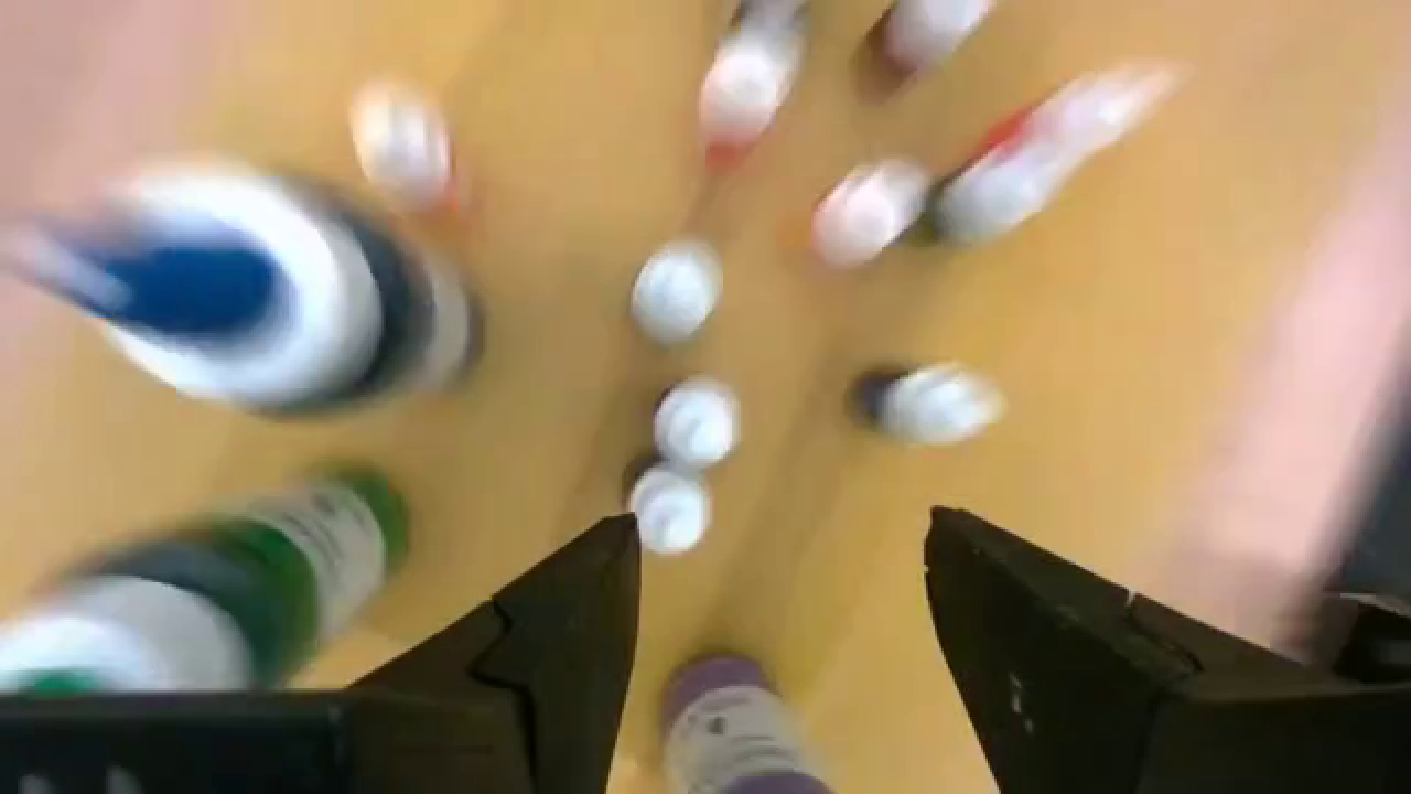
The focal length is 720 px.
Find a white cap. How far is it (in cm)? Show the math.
Pixel: (677, 279)
Opposite edges: (647, 264), (708, 315)
Apparent size = √((708 - 647)² + (315 - 264)²) = 80 px
Real size ≈ 1.7 cm
Distance from the camera = focal length · real size / apparent size = 720 · 1.7 / 80 = 15.3 cm
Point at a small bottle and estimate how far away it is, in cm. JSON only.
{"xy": [737, 753], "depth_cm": 15.1}
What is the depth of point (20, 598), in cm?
16.5
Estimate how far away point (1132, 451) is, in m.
0.211
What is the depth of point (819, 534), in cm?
19.6
